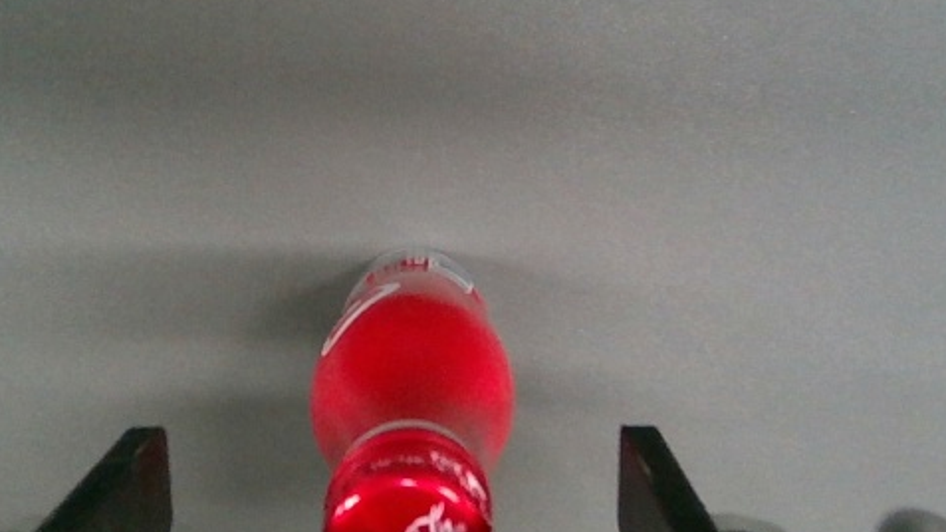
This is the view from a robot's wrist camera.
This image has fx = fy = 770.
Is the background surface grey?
Yes, it is grey.
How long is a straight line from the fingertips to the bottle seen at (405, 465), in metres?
Estimated at 0.040 metres.
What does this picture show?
A shiny red bottle with white markings sits against a plain grey surface, with two dark gripper fingers at the lower edge of the view.
